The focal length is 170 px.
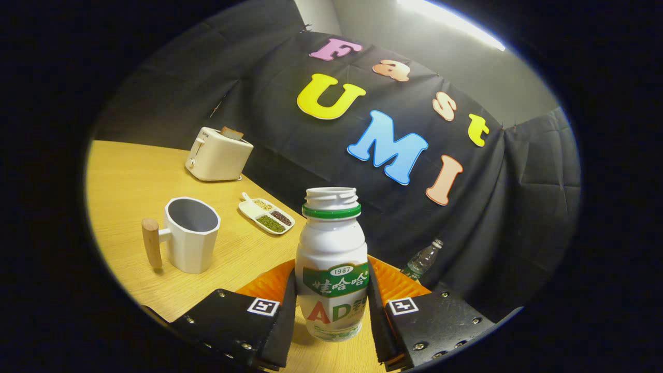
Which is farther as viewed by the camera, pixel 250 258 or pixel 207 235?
pixel 250 258

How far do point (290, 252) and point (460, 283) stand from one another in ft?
2.557

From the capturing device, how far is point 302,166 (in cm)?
81.2

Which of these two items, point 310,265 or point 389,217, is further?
point 389,217

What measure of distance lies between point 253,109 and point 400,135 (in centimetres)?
88.1

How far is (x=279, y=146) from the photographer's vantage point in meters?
0.822

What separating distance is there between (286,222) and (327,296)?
0.411 m

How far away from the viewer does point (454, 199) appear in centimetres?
77.7

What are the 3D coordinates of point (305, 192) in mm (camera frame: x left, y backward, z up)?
(146, -813, 3)

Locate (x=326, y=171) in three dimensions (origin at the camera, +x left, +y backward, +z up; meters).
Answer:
(0.047, -0.804, 0.119)

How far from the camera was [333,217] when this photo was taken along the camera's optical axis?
10.0cm

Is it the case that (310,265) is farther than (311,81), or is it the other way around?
(311,81)

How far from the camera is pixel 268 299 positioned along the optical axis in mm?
76

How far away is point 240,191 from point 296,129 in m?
0.479

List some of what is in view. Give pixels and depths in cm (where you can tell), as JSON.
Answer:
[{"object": "toaster", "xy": [217, 155], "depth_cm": 44.4}, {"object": "cup", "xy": [190, 234]}, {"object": "table", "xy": [124, 176]}, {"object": "bottle", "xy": [332, 264], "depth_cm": 9.8}]

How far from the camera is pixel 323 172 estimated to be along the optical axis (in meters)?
0.805

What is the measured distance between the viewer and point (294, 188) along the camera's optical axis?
81.7 cm

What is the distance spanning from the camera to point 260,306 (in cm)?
6.2
